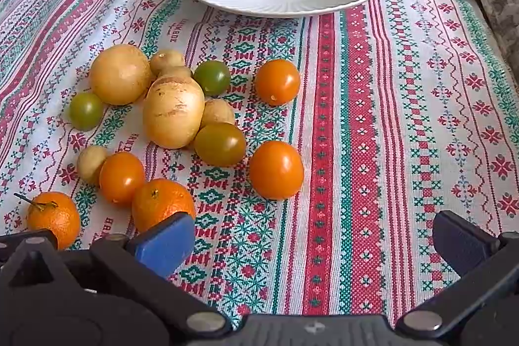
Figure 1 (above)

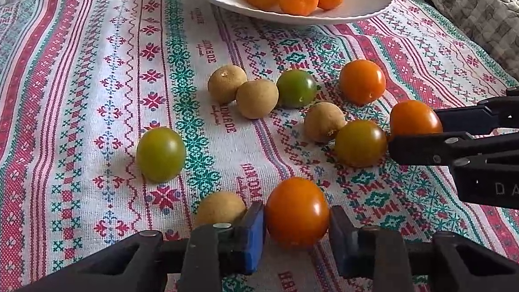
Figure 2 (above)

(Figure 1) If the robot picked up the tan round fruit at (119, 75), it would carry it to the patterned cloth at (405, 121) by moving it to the right in the frame.
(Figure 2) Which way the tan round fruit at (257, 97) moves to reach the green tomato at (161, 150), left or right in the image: left.
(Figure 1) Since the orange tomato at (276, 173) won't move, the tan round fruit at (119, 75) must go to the right in the image to meet it.
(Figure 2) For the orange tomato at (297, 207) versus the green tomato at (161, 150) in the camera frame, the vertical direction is down.
